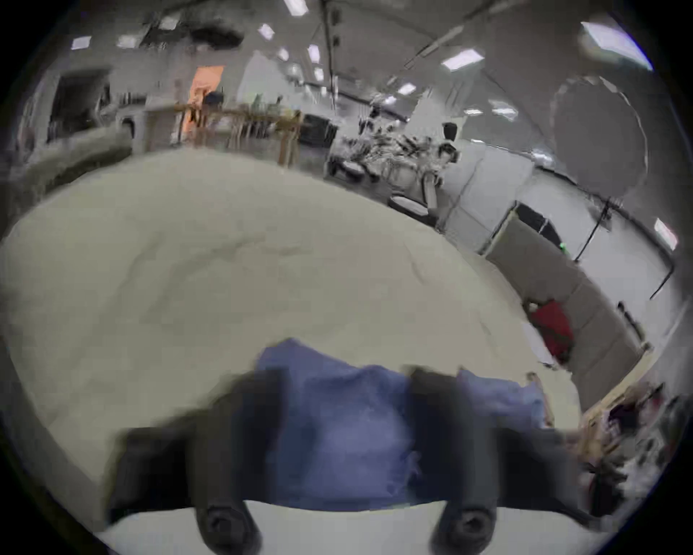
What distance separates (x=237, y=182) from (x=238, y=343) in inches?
18.86

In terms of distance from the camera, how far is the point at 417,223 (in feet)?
2.998

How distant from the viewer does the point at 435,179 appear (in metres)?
2.234

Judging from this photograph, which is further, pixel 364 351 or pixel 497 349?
pixel 497 349

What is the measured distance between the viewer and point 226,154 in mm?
660

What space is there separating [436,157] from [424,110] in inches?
150.76

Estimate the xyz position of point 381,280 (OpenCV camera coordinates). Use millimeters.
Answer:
(67, 4, 391)

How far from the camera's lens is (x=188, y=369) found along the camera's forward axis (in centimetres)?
13.6

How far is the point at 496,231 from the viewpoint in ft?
7.340

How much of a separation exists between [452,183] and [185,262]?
13.181 ft

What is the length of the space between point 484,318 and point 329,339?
18.55 inches

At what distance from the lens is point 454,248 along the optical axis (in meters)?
0.892

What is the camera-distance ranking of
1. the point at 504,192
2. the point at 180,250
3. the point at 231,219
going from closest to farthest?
the point at 180,250 < the point at 231,219 < the point at 504,192

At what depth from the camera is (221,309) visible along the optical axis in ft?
0.654

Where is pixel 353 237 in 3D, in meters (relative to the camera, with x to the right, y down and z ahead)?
(0.015, -0.096, 0.480)

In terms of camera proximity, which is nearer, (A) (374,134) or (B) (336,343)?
(B) (336,343)

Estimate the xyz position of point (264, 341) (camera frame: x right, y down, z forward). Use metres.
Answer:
(-0.086, 0.066, 0.197)

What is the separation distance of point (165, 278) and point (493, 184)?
11.486 ft

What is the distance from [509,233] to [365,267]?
47.41 inches

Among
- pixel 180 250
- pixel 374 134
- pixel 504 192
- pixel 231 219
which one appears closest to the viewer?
pixel 180 250

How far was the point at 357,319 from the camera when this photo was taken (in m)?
0.283

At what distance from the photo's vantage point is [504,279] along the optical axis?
0.954 metres
